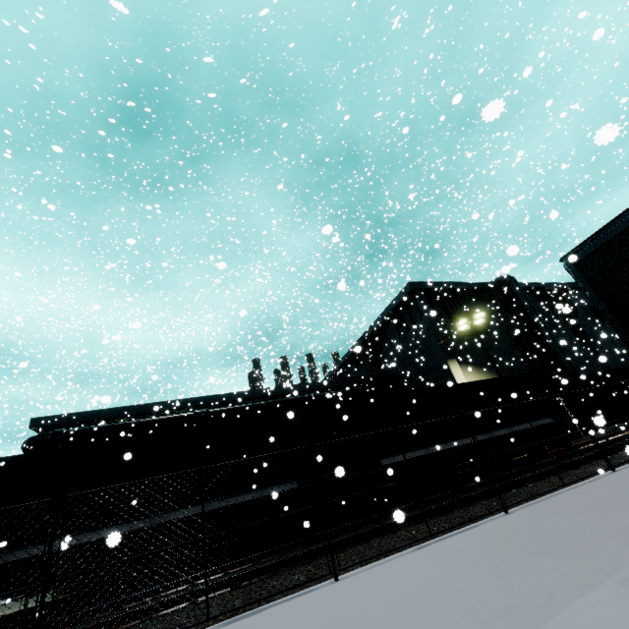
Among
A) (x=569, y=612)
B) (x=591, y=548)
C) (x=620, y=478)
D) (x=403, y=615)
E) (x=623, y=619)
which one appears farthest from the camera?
(x=620, y=478)

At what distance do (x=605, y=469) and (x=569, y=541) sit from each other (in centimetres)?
495

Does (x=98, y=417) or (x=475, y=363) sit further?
(x=475, y=363)

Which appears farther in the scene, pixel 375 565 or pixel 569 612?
pixel 375 565

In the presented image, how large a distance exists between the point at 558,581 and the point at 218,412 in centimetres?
2606

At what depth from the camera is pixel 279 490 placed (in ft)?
34.2

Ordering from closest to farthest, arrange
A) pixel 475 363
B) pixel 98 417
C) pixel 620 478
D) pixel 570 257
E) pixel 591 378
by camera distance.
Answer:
pixel 570 257 < pixel 620 478 < pixel 98 417 < pixel 475 363 < pixel 591 378

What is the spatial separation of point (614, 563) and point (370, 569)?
3.44m

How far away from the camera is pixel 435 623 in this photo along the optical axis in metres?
3.33

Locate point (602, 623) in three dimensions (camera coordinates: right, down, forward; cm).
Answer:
(193, 207, 211)

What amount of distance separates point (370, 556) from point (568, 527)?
3510 millimetres

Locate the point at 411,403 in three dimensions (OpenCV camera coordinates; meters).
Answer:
(4.28, 3.93, 13.90)

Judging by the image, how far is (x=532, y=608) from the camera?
341 cm

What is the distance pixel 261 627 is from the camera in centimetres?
415

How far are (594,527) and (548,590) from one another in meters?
2.68

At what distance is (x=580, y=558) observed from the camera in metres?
4.52

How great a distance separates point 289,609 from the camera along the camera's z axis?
4.53 m

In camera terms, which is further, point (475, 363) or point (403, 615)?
point (475, 363)

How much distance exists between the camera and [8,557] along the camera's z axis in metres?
7.92

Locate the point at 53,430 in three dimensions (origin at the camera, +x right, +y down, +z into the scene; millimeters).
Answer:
(-18927, 8448, 22812)

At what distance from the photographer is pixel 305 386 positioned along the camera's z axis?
3114cm

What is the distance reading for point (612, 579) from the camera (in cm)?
264

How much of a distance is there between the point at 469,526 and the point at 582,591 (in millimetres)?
3396
